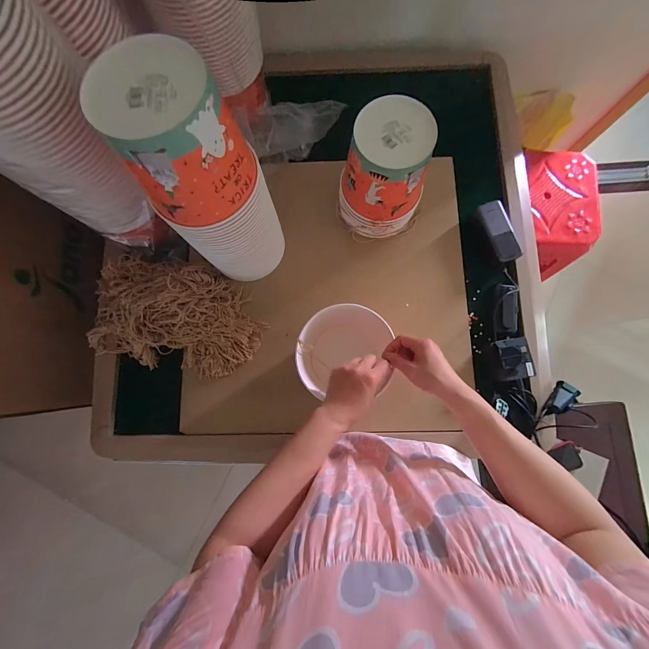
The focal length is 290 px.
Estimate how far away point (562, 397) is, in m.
0.549
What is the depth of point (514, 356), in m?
0.554
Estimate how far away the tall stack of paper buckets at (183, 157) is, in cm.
46.8
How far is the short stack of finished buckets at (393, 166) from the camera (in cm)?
55.2
